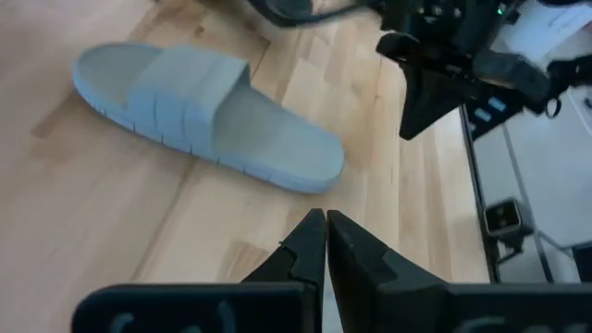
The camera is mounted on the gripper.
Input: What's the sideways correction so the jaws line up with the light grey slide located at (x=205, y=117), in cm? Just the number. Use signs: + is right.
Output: -8.8
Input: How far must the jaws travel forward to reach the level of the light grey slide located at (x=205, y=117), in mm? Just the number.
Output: 154
